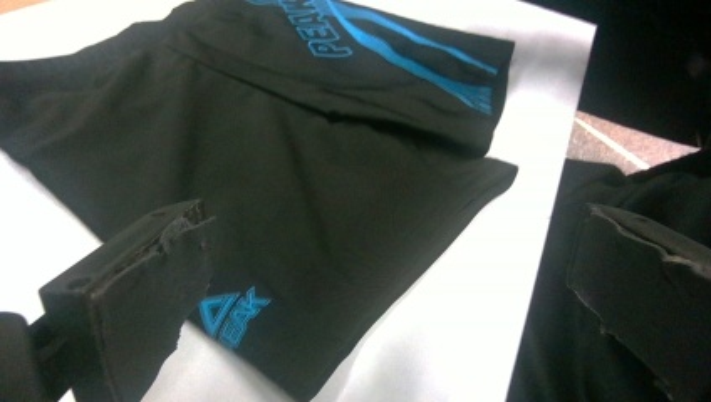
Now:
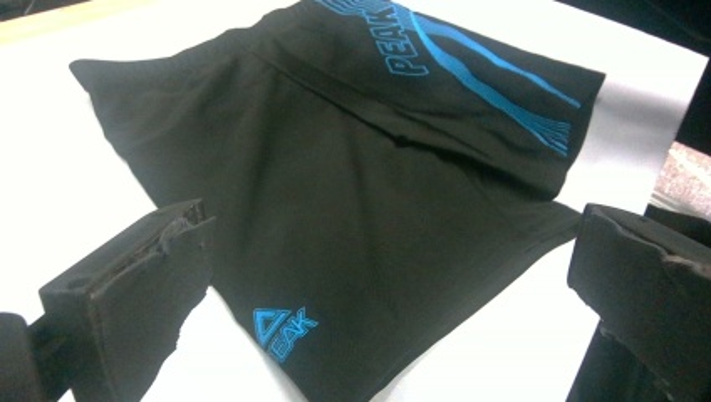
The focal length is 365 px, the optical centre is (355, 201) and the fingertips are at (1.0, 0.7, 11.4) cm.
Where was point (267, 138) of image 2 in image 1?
[192, 127]
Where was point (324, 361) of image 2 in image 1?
[280, 337]
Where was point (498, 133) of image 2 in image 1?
[428, 100]
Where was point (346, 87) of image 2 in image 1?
[270, 72]
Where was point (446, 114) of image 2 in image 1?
[375, 88]
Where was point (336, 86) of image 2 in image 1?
[259, 71]
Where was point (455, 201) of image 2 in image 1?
[394, 168]
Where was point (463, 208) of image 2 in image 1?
[403, 173]
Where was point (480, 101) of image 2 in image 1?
[406, 74]
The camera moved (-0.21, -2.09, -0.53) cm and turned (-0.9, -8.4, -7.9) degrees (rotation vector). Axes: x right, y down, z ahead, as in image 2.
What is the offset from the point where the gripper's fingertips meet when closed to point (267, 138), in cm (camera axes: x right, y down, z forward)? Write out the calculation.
Same point in image 1: (192, 127)
Lens distortion: small
With the camera's turn undone = (192, 127) rotated by (0.9, 8.4, 7.9) degrees = (263, 108)
Disparity in y = 108 − 138 = -30 px
Pixels from centre = 108 − 201 = -93 px
Depth = (focal length × move down − pixels from centre × move ahead) ÷ disparity = (365 × (-2.09) − (-93) × (-0.53)) ÷ (-30) = (-762.85 − 49.29) ÷ (-30) = -812.14 ÷ (-30) = 27.1 cm
Right of the camera = (x − centre x) × depth ÷ focal length = (267 − 355) × 27.1 ÷ 365 = -6.5 cm
Down from the camera = (y − centre y) × depth ÷ focal length = (138 − 201) × 27.1 ÷ 365 = -4.7 cm
From the fingertips = (right, down, depth) − fingertips = (-6.5, -4.7, 27.1) − (1.0, 0.7, 11.4) = (-7.5, -5.4, 15.7) cm
If I closed now, would that point be between the fingertips? no
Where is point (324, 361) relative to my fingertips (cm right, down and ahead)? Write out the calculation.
Same point in image 1: (280, 337)
Lens distortion: small
With the camera's turn undone = (280, 337) rotated by (0.9, 8.4, 7.9) degrees = (318, 320)
Disparity in y = 320 − 361 = -41 px
Pixels from centre = 320 − 201 = 119 px
Depth = (focal length × move down − pixels from centre × move ahead) ÷ disparity = (365 × (-2.09) − 119 × (-0.53)) ÷ (-41) = (-762.85 − (-63.07)) ÷ (-41) = -699.78 ÷ (-41) = 17.1 cm
Right of the camera = (x − centre x) × depth ÷ focal length = (324 − 355) × 17.1 ÷ 365 = -1.5 cm
Down from the camera = (y − centre y) × depth ÷ focal length = (361 − 201) × 17.1 ÷ 365 = 7.5 cm
From the fingertips = (right, down, depth) − fingertips = (-1.5, 7.5, 17.1) − (1.0, 0.7, 11.4) = (-2.5, 6.8, 5.7) cm
If I closed now, would that point be between the fingertips? no
